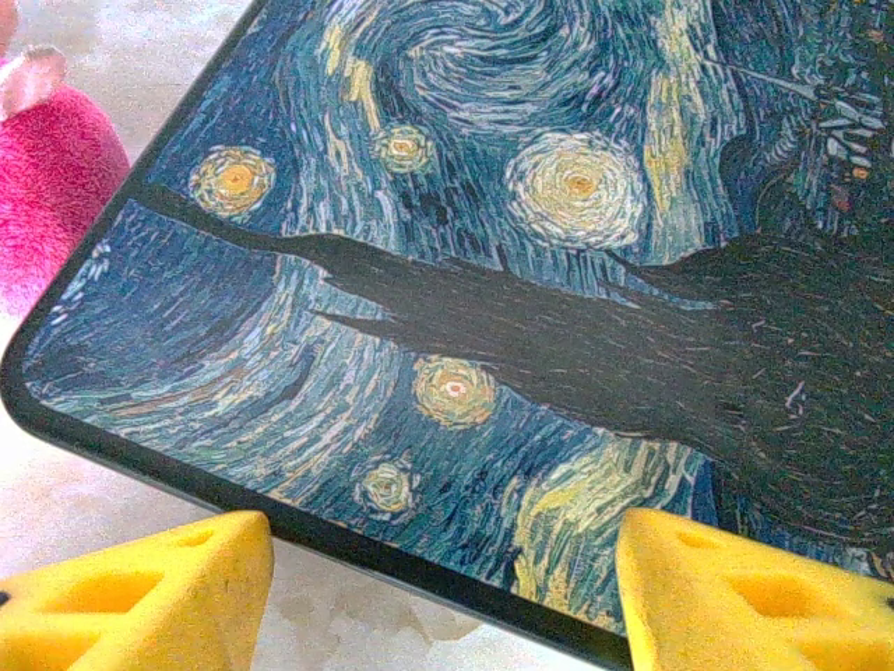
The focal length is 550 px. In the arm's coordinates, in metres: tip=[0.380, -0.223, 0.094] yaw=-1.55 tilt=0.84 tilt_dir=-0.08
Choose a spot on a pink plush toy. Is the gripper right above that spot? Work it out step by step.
Pink plush toy: pixel (63, 160)
Going straight down, the gripper lands at: (442, 540)
Offset right in the image ≈ -0.102 m
Offset up in the image ≈ 0.097 m
Image right, in the arm's axes = (cos(yaw), sin(yaw)) = (cos(-1.55), sin(-1.55)) = (0.021, -1.000)
Image up, in the arm's axes = (-sin(yaw), cos(yaw)) = (1.000, 0.021)
Move = offset right × image right + offset up × image up = -0.102 × (0.021, -1.000) + 0.097 × (1.000, 0.021) = (0.095, 0.104) m
Goal = tip + move = (0.380, -0.223) + (0.095, 0.104) = (0.475, -0.119) m
Distance to move = √(0.095² + 0.104²) = 0.141 m
Lined up (within 0.02 m)? 0.141 ≥ 0.02, so no
